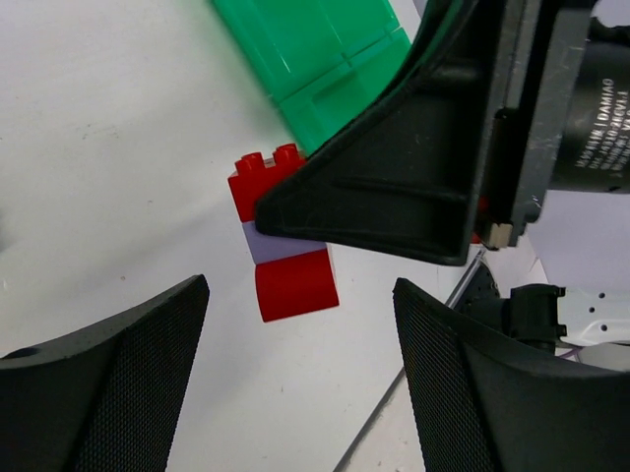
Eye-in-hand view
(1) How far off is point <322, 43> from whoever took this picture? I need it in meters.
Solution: Roughly 0.463 m.
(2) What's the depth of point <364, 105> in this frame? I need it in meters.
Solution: Its depth is about 0.496 m.
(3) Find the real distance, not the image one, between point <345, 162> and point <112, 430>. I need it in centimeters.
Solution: approx 10.2 cm
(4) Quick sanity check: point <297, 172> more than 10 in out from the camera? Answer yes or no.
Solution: No.
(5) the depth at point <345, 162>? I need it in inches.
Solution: Around 5.4 in.
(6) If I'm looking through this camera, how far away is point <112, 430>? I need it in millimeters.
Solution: Approximately 83 mm.
